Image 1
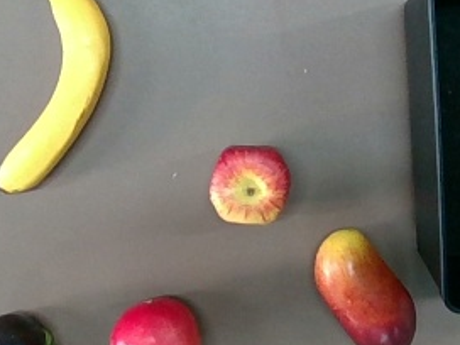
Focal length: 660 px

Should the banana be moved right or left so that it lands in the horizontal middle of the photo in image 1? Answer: right
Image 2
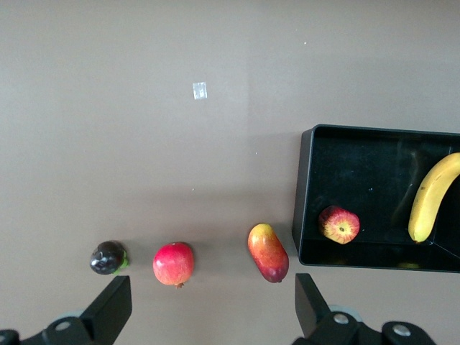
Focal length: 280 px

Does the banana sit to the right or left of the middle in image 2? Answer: right
